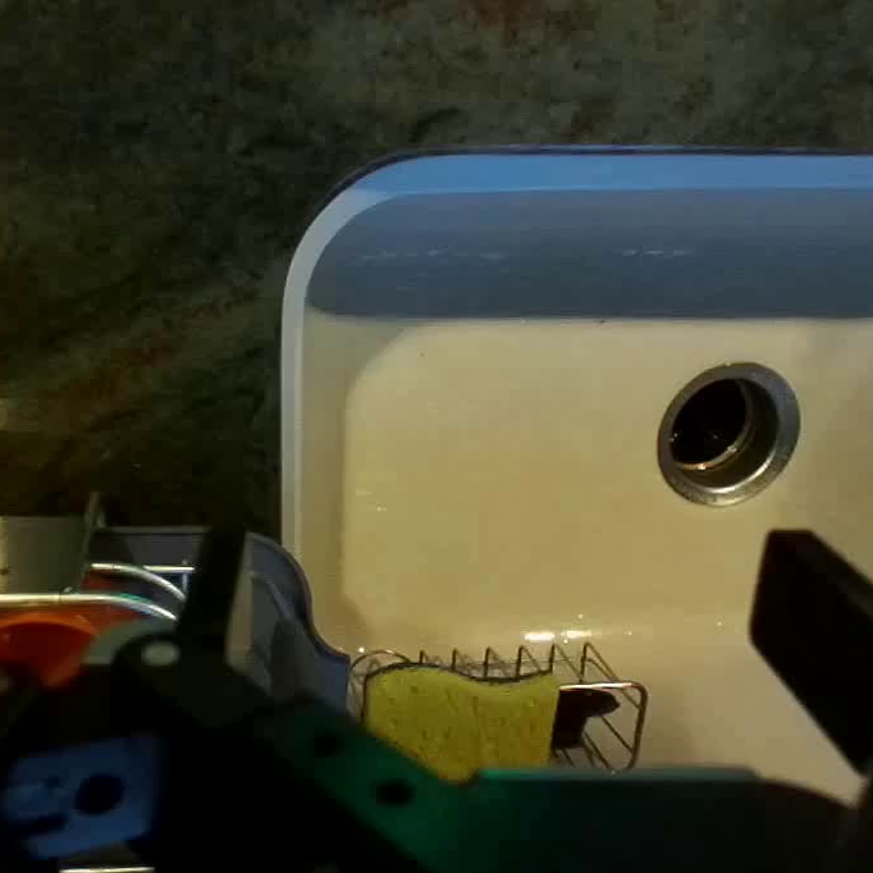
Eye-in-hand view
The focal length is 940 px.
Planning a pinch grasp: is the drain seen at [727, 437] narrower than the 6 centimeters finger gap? nope
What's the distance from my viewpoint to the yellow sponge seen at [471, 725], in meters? Around 0.572 meters.
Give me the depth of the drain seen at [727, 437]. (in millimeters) Looks like 722 millimeters.
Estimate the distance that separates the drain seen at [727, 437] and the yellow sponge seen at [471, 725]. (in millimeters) Roughly 321 millimeters.
